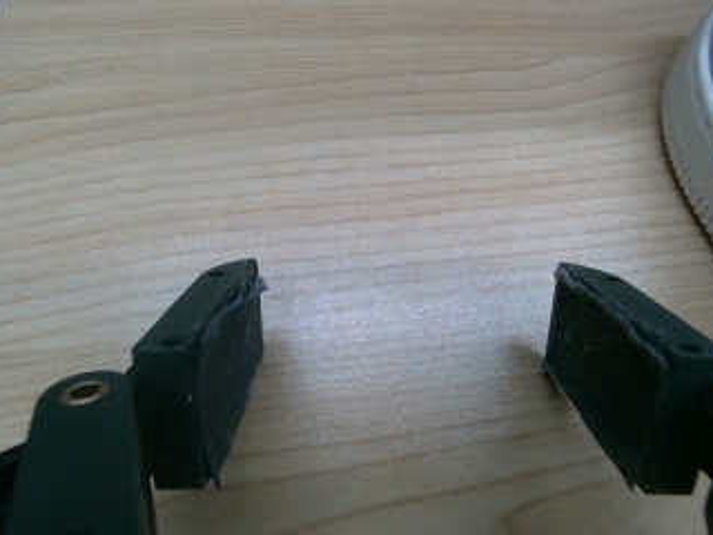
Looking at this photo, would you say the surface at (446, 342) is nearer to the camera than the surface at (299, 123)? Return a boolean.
true
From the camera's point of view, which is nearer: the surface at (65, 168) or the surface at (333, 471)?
surface at (333, 471)
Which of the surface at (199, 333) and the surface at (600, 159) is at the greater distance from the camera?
surface at (600, 159)
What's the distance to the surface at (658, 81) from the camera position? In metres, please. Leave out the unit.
0.155
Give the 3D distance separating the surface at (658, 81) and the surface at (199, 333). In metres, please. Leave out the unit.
0.164
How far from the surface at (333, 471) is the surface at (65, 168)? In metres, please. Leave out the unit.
0.109
